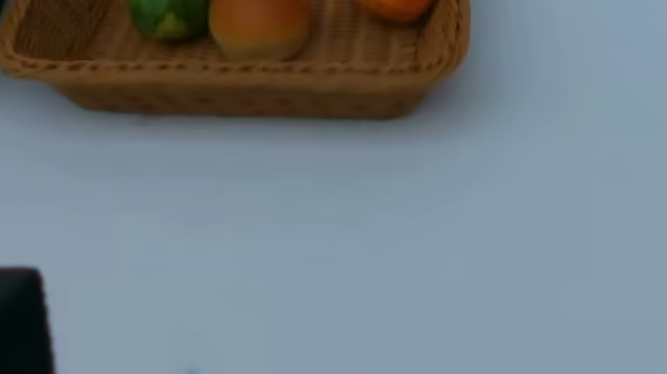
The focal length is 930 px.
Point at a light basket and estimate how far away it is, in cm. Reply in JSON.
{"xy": [243, 84], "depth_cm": 55.0}
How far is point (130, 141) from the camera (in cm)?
61.3
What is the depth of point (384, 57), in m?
0.632
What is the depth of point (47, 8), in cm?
63.1
